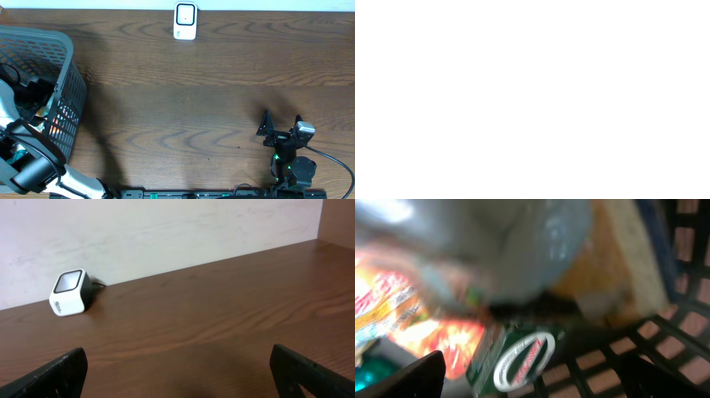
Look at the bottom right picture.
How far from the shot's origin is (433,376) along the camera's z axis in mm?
86

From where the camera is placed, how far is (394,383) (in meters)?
0.063

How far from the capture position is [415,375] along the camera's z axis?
73 mm

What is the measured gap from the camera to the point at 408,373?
70 mm

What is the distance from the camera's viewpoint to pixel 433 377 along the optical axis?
3.40 inches

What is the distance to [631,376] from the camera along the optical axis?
0.284 ft

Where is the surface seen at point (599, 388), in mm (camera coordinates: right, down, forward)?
(69, 96, 191)

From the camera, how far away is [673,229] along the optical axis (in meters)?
0.189

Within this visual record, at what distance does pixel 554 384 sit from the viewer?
0.658 ft

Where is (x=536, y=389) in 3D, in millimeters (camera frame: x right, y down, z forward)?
(3, 101, 200)

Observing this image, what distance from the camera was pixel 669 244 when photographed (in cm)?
19.6
